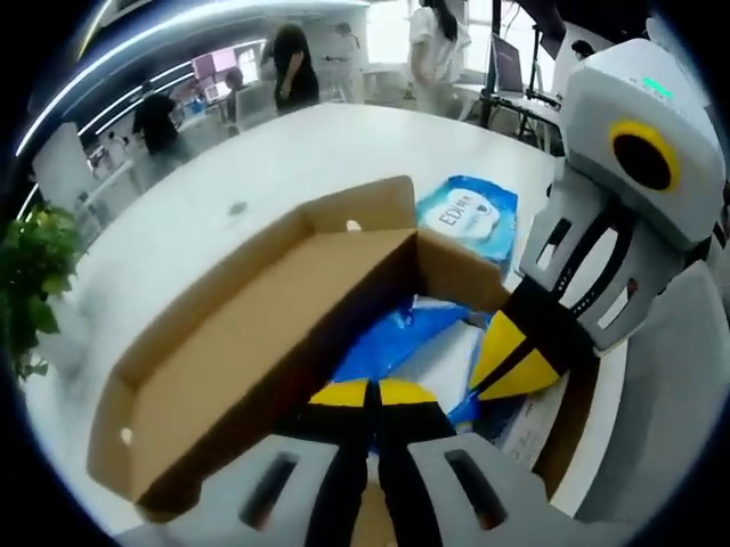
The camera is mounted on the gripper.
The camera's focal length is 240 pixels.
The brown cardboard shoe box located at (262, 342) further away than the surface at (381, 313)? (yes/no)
no
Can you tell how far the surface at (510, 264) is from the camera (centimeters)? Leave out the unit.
25
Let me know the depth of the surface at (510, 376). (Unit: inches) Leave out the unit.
4
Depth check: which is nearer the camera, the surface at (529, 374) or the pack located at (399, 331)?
surface at (529, 374)
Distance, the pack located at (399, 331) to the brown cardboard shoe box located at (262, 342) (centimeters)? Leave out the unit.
9
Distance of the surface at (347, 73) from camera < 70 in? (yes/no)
no
